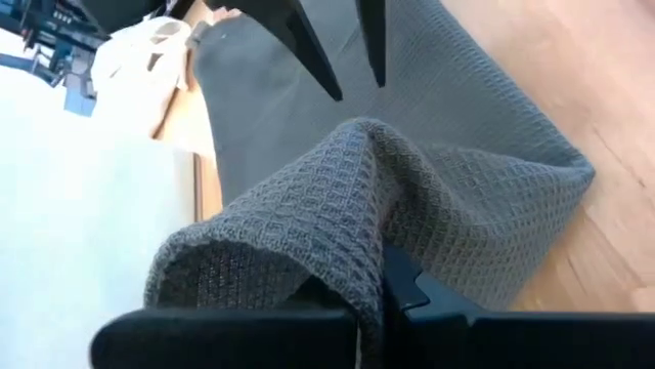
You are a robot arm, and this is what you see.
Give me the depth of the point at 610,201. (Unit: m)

Somewhere near 0.132 m.

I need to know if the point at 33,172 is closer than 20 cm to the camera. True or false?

false

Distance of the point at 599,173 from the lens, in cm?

Roughly 13.7 cm.

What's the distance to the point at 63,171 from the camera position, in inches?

Around 11.1 in.

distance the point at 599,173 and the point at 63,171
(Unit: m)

About 0.370 m.

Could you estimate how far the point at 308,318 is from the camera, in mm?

Estimated at 35 mm.

